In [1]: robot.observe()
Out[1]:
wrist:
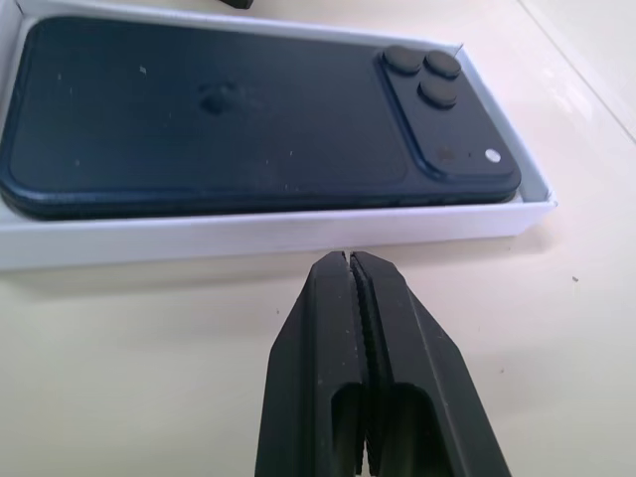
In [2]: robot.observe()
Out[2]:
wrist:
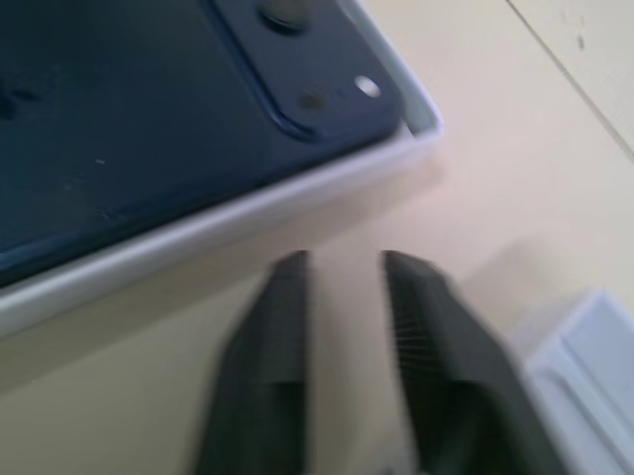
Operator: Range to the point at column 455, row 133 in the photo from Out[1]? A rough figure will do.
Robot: Approximately 6 in.
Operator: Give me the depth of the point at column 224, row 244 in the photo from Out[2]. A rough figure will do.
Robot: Roughly 4 in.
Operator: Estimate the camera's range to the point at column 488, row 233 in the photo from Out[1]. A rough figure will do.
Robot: That's 6 in.
